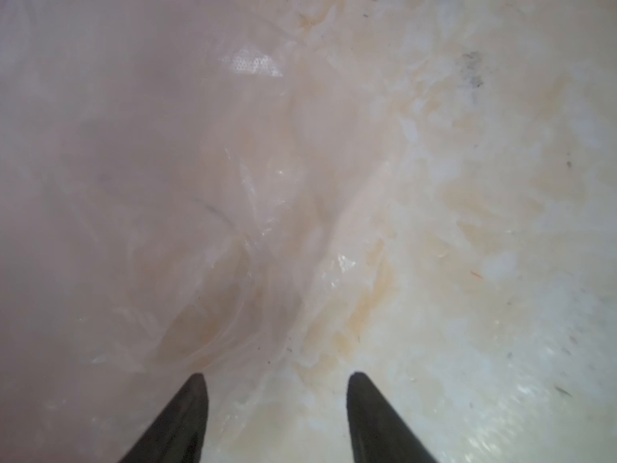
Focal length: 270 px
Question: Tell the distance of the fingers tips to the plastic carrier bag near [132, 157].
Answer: 0.161 m.

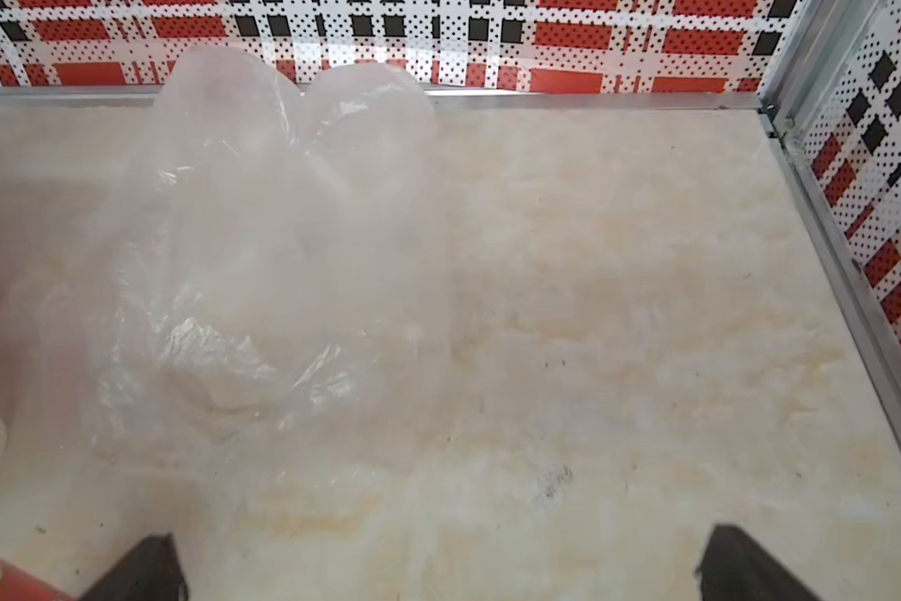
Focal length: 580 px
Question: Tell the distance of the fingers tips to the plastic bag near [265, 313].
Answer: 0.329 m.

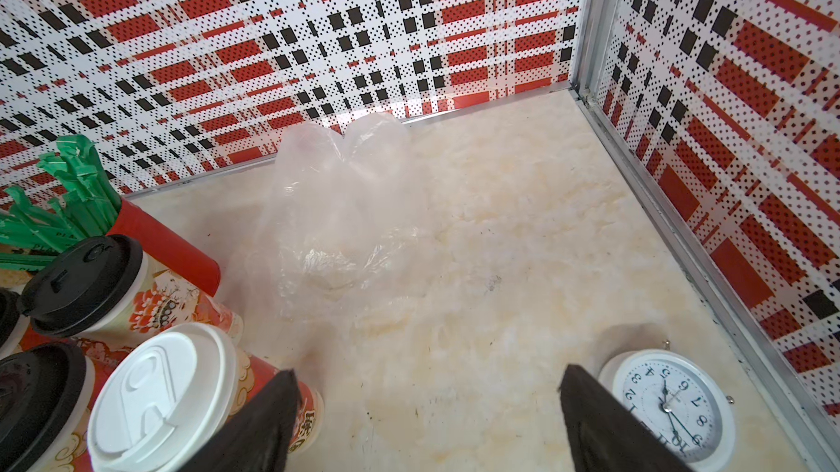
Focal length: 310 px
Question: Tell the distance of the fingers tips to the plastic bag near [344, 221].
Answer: 0.404 m.

